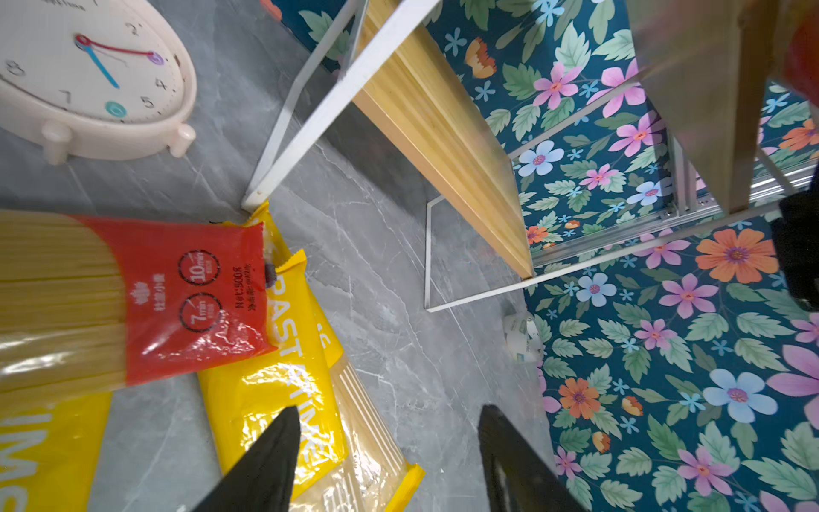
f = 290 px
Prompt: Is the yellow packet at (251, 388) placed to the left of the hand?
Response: yep

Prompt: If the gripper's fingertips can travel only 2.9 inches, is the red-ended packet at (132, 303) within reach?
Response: nope

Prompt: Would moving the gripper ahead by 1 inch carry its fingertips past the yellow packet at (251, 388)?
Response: nope

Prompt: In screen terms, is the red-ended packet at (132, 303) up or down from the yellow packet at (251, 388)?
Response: up

